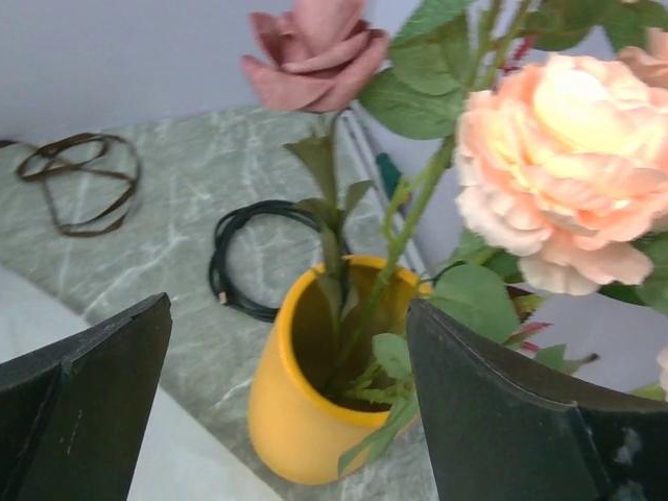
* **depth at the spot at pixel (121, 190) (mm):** 554
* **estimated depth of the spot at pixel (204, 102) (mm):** 623
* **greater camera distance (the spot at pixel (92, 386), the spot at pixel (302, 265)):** spot at pixel (302, 265)
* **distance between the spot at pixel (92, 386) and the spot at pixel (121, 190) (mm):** 521
